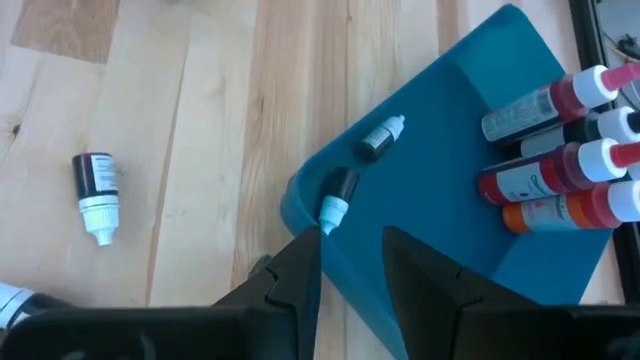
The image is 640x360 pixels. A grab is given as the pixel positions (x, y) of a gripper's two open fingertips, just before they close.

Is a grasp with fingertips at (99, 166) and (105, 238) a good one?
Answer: No

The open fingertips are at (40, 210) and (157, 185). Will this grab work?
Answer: Yes

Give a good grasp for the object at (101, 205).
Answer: [[57, 209], [143, 194]]

